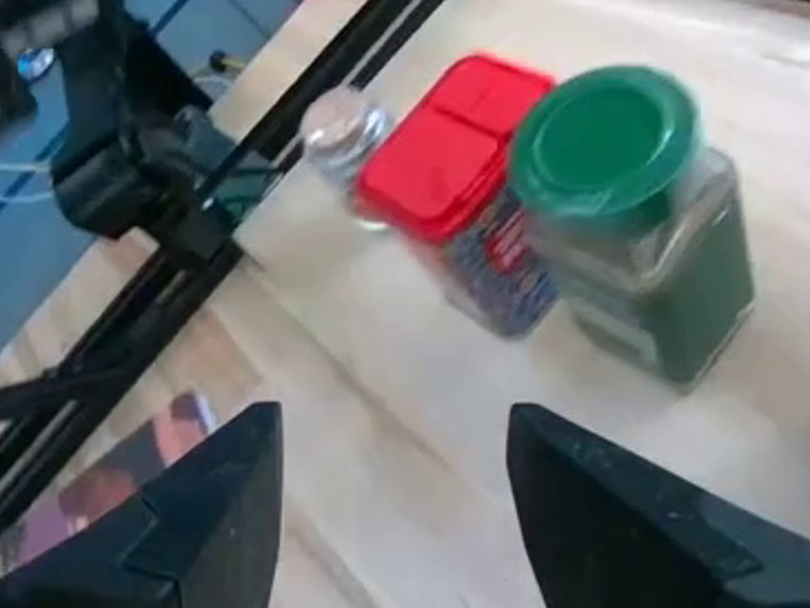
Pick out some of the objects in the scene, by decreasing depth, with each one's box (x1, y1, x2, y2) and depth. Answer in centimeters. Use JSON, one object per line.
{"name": "small glass shaker", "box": [300, 87, 395, 231], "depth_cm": 38.3}
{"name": "red lid spice container", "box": [355, 55, 557, 337], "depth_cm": 23.7}

